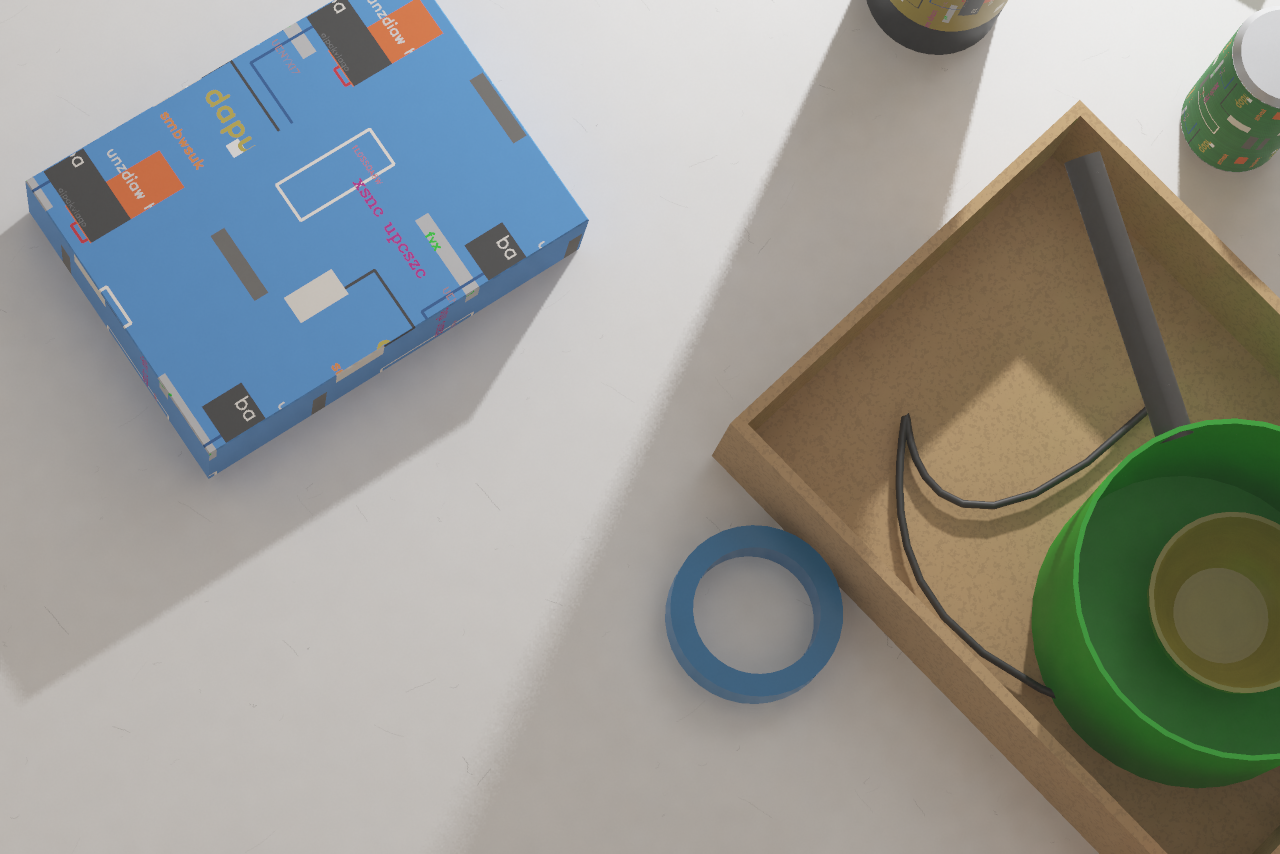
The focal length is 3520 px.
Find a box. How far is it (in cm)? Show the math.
Location: (304, 219)
Endpoints: (111, 333), (499, 92)
Size in the image = √((499 - 111)² + (333 - 92)²) = 457 px
Actual size ≈ 27.0 cm
Distance from the camera = focal length · actual size / size in the image = 3520 · 27.0 / 457 = 208.0 cm
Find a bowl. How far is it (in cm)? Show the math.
Location: (1220, 602)
Endpoints: (1213, 514), (1213, 689)
Size in the image = 689 - 514 = 175 px
Actual size ≈ 10.4 cm
Distance from the camera = focal length · actual size / size in the image = 3520 · 10.4 / 175 = 209.2 cm
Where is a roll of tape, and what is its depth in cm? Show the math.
Location: (790, 559)
Endpoints: (694, 679), (813, 548)
Size in the image = √((813 - 694)² + (679 - 548)²) = 177 px
Actual size ≈ 10.7 cm
Distance from the camera = focal length · actual size / size in the image = 3520 · 10.7 / 177 = 212.8 cm
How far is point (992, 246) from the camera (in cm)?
216.8
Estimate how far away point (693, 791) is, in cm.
205.9
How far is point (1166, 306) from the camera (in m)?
2.173
